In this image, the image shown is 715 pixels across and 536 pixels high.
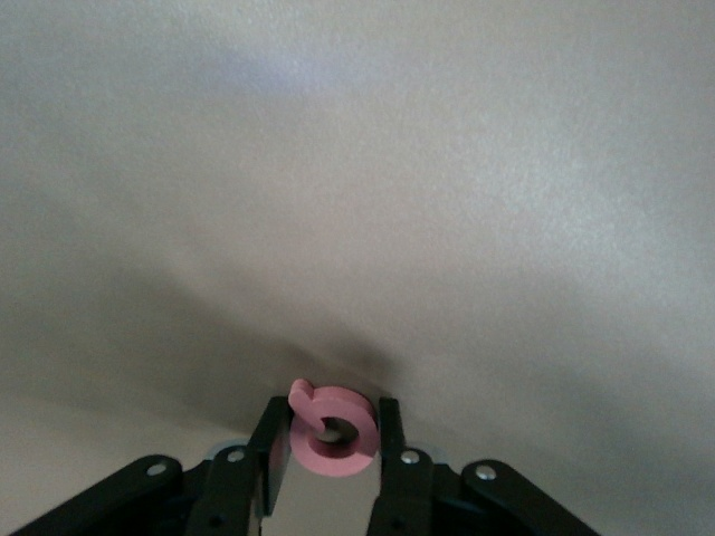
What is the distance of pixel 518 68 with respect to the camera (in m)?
0.126

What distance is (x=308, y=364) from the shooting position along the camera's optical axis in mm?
149

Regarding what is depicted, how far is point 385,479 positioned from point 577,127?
0.116 metres

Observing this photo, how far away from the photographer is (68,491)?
6.23 inches

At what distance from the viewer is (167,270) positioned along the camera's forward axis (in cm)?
13.8

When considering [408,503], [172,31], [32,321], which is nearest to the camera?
[408,503]

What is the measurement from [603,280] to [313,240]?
3.88 inches

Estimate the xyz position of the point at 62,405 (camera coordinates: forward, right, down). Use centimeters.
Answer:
(14.9, -10.4, 4.6)

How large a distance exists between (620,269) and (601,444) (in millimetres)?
69

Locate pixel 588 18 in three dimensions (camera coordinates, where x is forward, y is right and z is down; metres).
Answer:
(0.123, 0.065, -0.073)

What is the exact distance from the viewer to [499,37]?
12.4 cm

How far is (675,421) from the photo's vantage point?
0.532 ft

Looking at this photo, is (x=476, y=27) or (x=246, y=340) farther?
(x=246, y=340)

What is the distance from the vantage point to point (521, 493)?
10.1 cm

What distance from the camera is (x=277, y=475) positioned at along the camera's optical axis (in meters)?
0.138

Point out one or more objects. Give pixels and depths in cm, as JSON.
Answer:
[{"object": "pink round letter", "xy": [341, 453], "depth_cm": 14.7}]

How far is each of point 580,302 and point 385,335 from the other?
0.067 metres

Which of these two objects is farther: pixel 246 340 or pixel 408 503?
pixel 246 340
